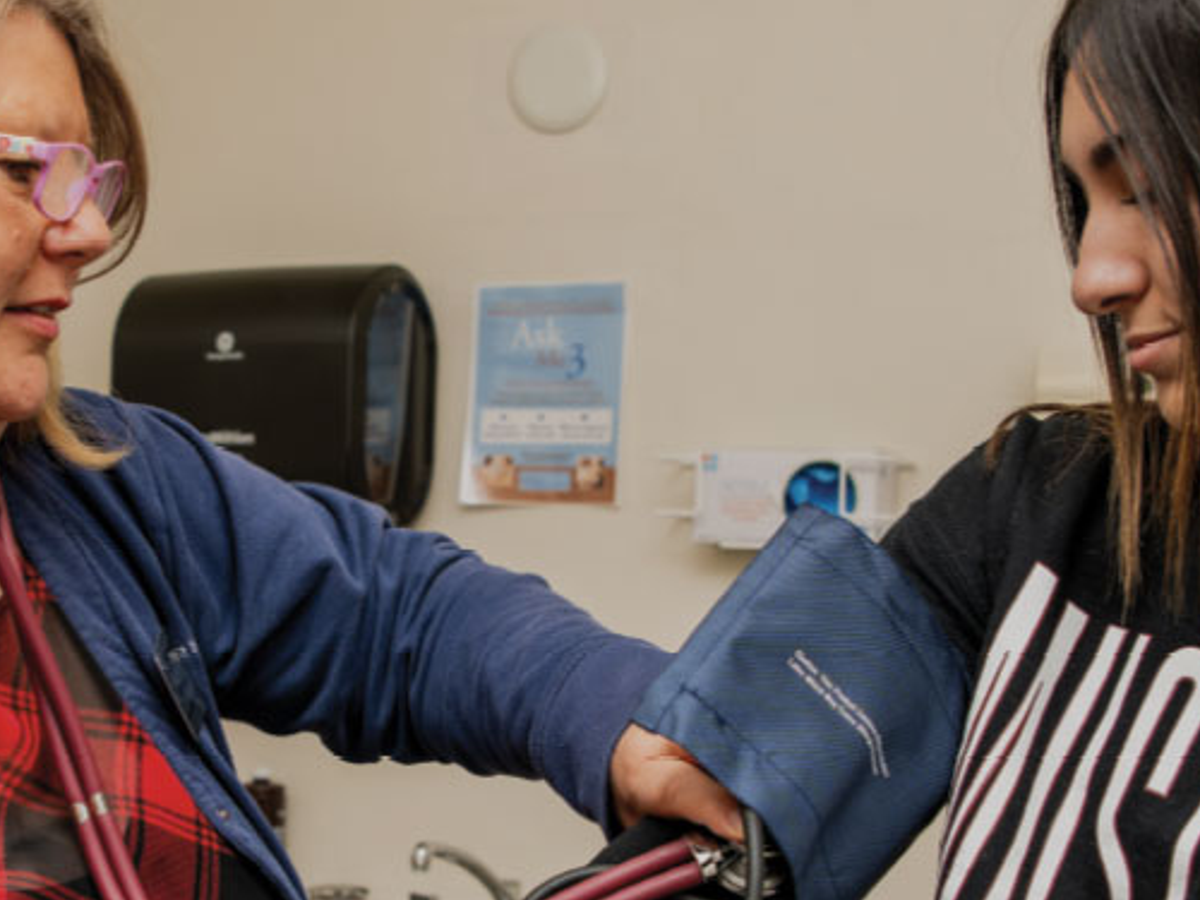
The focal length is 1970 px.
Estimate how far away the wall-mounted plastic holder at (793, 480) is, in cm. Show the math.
Endpoints: (689, 505), (900, 505)
True span ≈ 23.2 cm
Span in pixels = 900 - 689 = 211 px
Depth = focal length · true span / span in pixels = 1970 · 23.2 / 211 = 216.6 cm
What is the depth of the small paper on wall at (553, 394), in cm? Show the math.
Endpoints: (542, 284), (542, 504)
True span ≈ 26.1 cm
Span in pixels = 504 - 284 = 220 px
Depth = focal length · true span / span in pixels = 1970 · 26.1 / 220 = 233.7 cm
